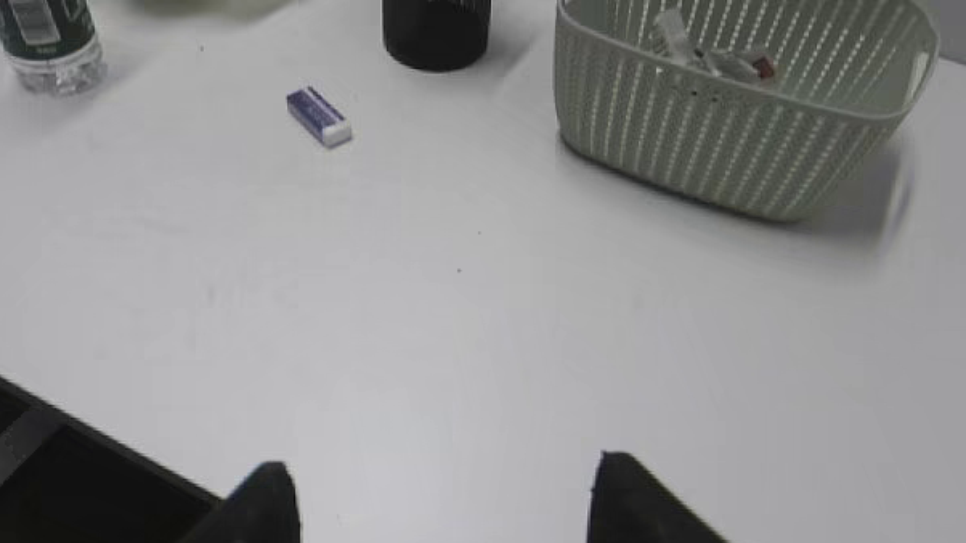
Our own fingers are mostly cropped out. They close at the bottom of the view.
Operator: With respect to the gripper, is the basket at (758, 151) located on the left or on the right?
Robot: Right!
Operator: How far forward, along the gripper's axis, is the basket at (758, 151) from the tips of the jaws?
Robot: About 34.0 centimeters.
